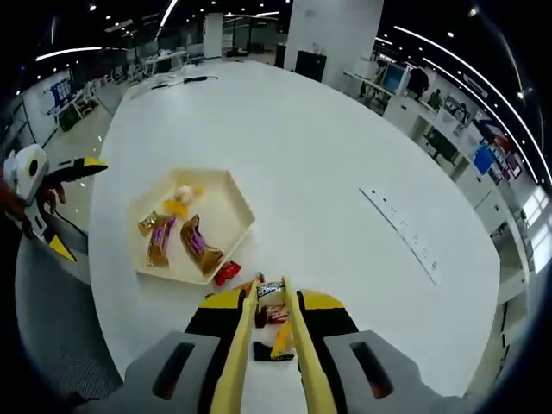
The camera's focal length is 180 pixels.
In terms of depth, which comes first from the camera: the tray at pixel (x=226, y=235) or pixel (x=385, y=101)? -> The tray at pixel (x=226, y=235)
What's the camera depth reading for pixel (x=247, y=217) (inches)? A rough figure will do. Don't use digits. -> Eleven inches
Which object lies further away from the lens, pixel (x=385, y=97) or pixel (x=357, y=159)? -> Pixel (x=385, y=97)
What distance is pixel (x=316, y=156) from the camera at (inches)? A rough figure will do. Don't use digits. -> Seventeen inches
